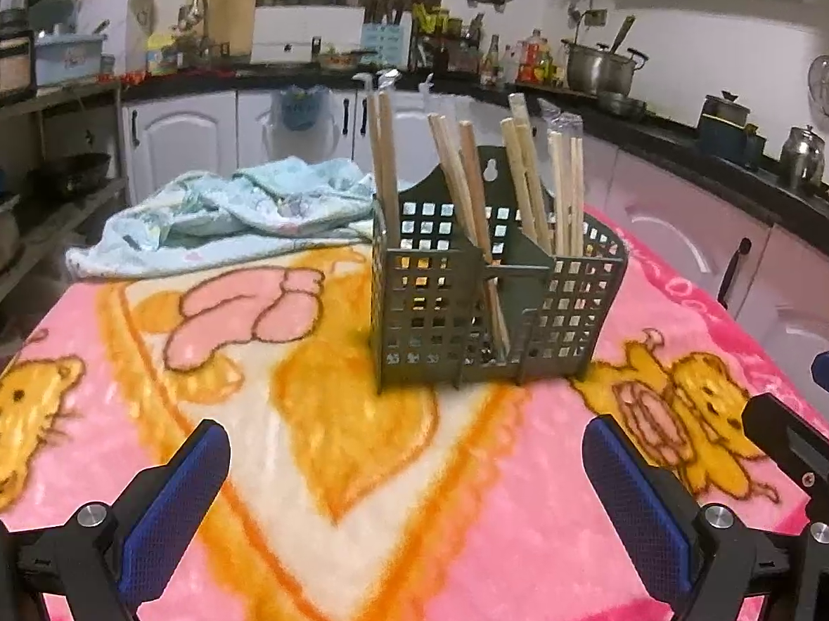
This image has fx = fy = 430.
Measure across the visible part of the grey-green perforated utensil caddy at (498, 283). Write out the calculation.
Physical size ≈ 17.4 cm
Endpoints: (492, 147), (503, 378)
Size in the image = √((503 − 492)² + (378 − 147)²) = 231 px
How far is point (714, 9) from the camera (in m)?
0.827
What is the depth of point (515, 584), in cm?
18.4
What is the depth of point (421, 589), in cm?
18.1
